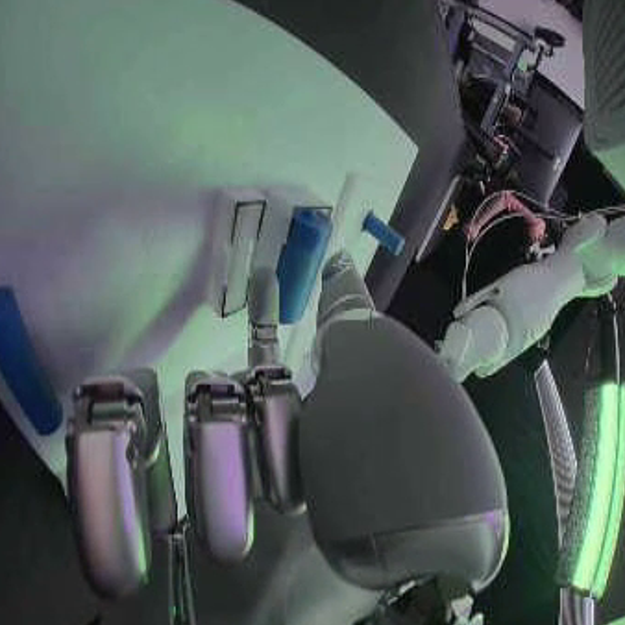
> What's the z-distance of the peg @ 302,261 from the camera? Roughly is fine. Reply in plain English.
About 14 cm from the camera.
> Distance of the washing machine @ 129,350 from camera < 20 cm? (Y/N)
I can't spot any washing machine.
